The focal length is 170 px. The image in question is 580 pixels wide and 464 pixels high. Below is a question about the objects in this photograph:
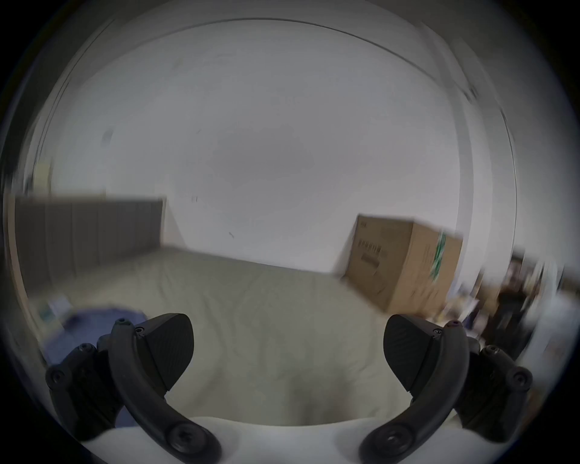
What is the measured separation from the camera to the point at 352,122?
1.191 metres

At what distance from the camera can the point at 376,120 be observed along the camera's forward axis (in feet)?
3.931

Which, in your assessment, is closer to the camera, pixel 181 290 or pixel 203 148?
pixel 181 290

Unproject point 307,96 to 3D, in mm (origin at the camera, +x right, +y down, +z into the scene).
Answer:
(140, -1128, 1133)

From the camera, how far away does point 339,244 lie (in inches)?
51.77

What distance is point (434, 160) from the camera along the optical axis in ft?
4.194

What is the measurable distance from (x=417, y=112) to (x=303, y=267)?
2.008 m

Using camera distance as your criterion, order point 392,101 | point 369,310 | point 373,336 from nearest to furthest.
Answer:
point 373,336, point 369,310, point 392,101

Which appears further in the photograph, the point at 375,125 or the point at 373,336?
the point at 375,125

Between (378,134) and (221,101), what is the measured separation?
4.460 feet

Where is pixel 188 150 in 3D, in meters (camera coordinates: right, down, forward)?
(-0.802, -0.644, 1.102)

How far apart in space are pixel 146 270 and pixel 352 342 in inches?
38.06

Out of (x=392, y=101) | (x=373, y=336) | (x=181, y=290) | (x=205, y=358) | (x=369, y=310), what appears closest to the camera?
(x=205, y=358)

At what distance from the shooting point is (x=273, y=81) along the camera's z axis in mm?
1087

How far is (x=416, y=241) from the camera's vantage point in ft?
2.282

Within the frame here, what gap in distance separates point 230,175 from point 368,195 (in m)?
1.090

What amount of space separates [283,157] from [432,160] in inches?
60.37

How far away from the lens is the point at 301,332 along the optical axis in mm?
534

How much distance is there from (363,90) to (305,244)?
1546 mm

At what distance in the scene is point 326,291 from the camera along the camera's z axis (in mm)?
944

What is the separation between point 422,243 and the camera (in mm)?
699

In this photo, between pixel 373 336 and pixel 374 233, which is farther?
pixel 374 233

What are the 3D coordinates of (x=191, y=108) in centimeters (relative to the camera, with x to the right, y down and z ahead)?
(-83.7, -105.4, 104.5)
